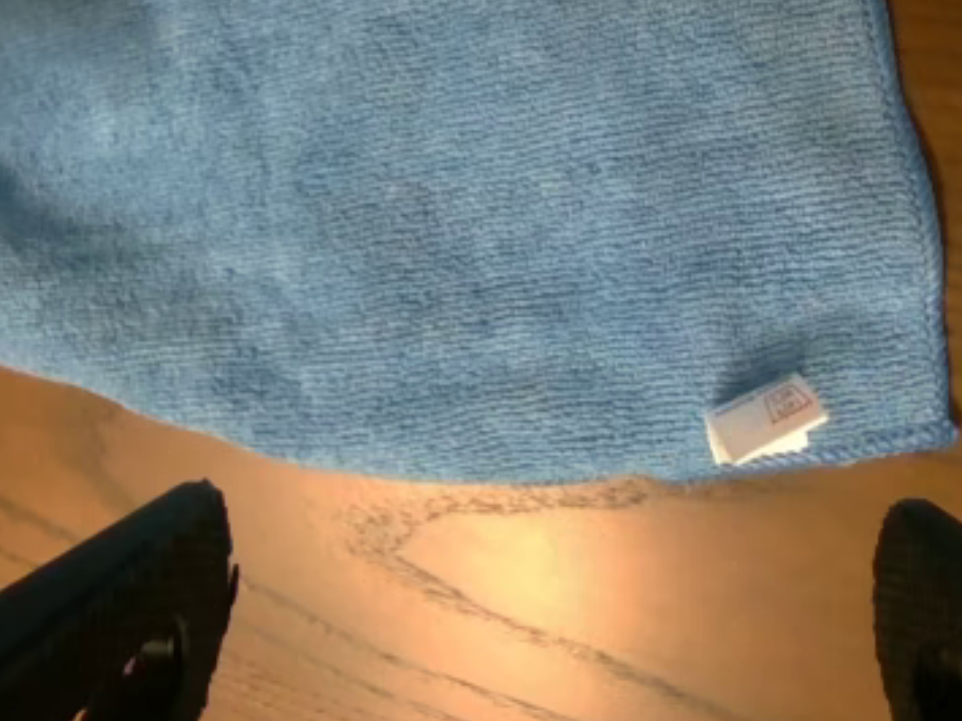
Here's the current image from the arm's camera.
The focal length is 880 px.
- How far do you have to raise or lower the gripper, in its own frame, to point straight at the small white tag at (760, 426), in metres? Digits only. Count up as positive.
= -0.047
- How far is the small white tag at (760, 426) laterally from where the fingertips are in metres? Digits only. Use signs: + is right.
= 0.046
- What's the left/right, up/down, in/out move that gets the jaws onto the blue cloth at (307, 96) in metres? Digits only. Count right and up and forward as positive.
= (-0.060, 0.015, 0.137)
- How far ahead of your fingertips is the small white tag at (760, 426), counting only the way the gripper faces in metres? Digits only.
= 0.088
